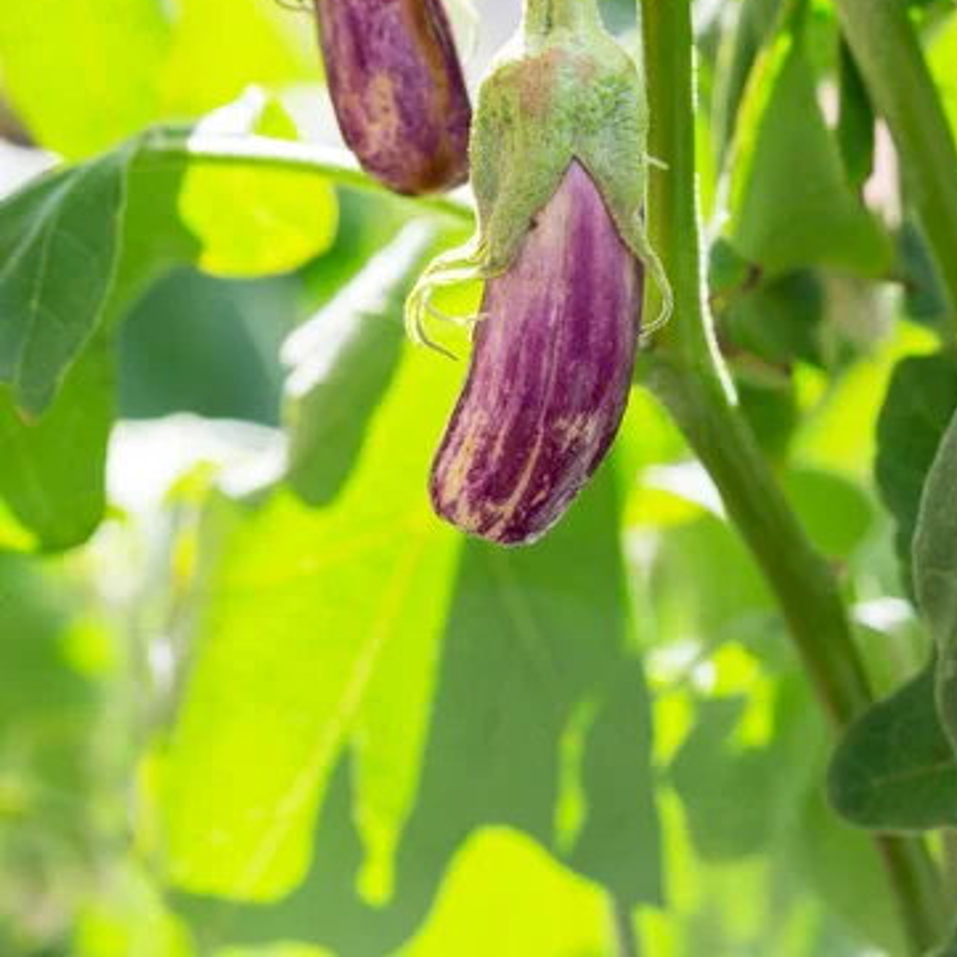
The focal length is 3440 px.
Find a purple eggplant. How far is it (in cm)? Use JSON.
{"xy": [544, 372], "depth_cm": 47.0}
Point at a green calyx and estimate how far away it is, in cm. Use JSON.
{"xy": [552, 54], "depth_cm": 49.4}
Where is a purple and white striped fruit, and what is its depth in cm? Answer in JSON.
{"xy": [544, 210], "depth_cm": 48.5}
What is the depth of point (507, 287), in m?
0.479
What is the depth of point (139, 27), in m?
0.733
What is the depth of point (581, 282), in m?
0.477
